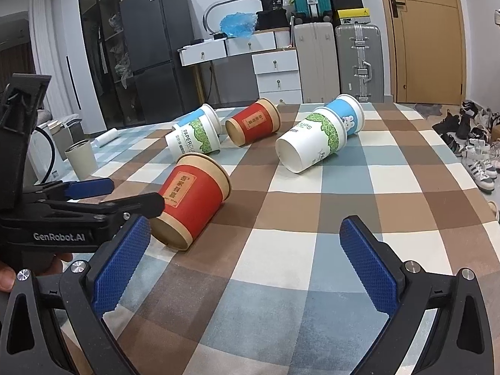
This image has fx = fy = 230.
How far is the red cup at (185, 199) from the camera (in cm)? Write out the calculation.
Physical size ≈ 6.0 cm
Edge pixels: (162, 185), (212, 216)
Size in pixels = √((212 − 162)² + (216 − 185)²) = 59 px
Depth = focal length × physical size ÷ size in pixels = 230 × 6.0 ÷ 59 = 23.4 cm
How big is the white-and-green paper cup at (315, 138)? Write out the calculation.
Physical size ≈ 10.3 cm
Edge pixels: (283, 164), (341, 119)
Size in pixels = √((341 − 283)² + (164 − 119)²) = 73 px
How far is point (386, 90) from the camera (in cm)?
186.0
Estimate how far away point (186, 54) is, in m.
1.785
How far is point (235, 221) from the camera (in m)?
0.243
